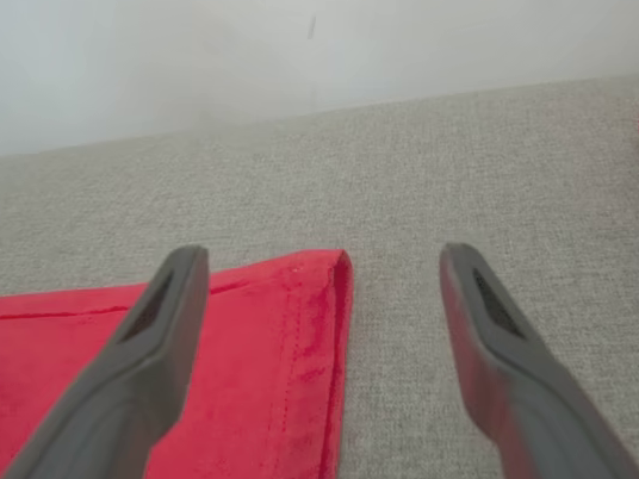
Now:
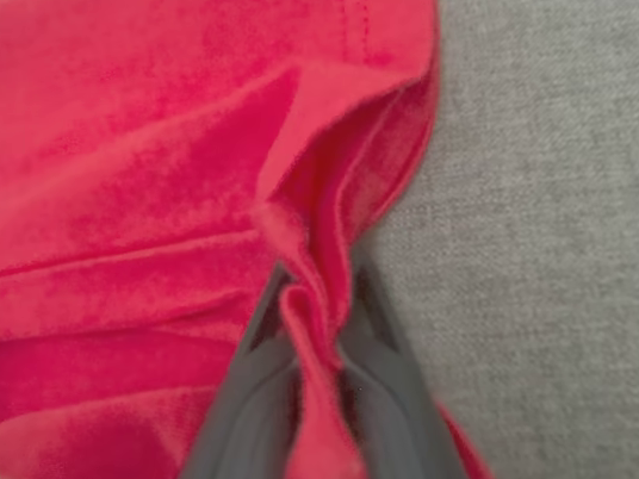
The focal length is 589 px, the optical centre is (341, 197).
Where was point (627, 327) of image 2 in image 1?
out of view
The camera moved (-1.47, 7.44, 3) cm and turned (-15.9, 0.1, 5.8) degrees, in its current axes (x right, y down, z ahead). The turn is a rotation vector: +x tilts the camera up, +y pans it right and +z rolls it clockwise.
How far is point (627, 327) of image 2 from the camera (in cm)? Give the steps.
Same point in image 1: out of view, so can't triangulate
Depth ≈ 7.5 cm
